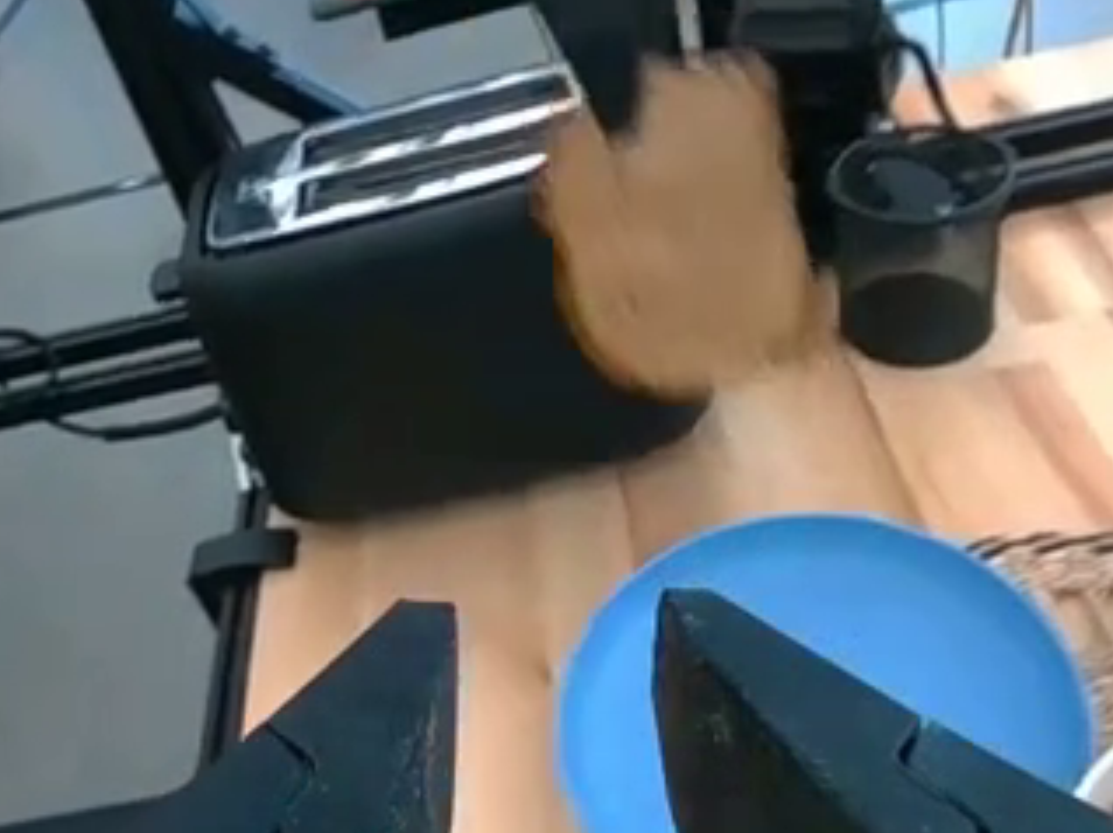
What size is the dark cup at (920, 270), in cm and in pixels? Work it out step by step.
Real size ~ 12.5 cm
Endpoints: (920, 131), (920, 365)
Size in pixels = 365 - 131 = 234 px
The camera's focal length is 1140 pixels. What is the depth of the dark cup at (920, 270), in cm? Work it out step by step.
Depth = focal length * real size / size in pixels = 1140 * 12.5 / 234 = 60.9 cm
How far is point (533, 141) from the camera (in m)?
0.528
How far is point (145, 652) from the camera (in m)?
1.682
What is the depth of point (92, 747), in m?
1.571
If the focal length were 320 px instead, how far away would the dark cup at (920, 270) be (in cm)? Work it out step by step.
Depth = focal length * real size / size in pixels = 320 * 12.5 / 234 = 17.1 cm
